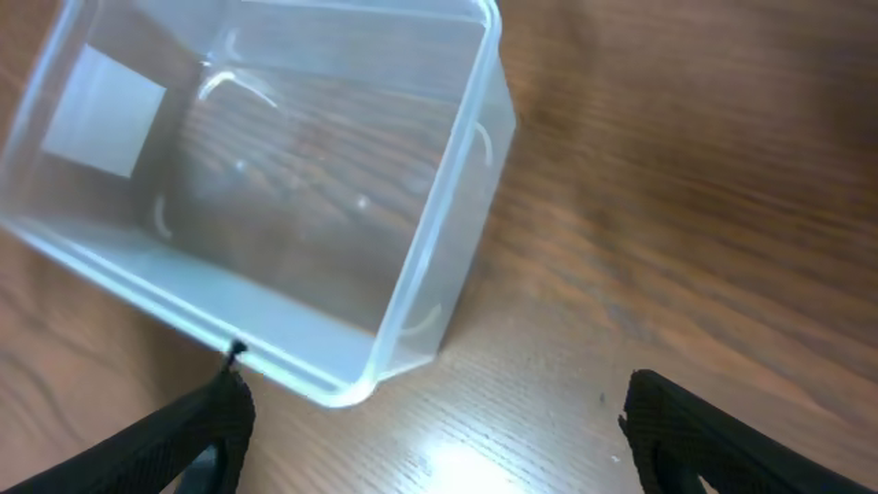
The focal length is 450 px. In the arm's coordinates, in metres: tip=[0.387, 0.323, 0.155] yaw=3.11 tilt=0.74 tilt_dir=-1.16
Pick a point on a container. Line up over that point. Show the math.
Container: at (257, 143)
Spot straight below the gripper: (544, 373)
Offset right in the image ≈ -0.210 m
Offset up in the image ≈ 0.168 m
Image right, in the arm's axes = (cos(yaw), sin(yaw)) = (cos(3.11), sin(3.11)) = (-1.000, 0.032)
Image up, in the arm's axes = (-sin(yaw), cos(yaw)) = (-0.032, -1.000)
Move = offset right · image right + offset up · image up = -0.210 · (-1.000, 0.032) + 0.168 · (-0.032, -1.000) = (0.205, -0.175) m
Goal = tip + move = (0.387, 0.323) + (0.205, -0.175) = (0.592, 0.148) m
Length of the move = √(0.205² + (-0.175)²) = 0.270 m
Already lined up (within 0.02 m)? 0.270 ≥ 0.02, so no
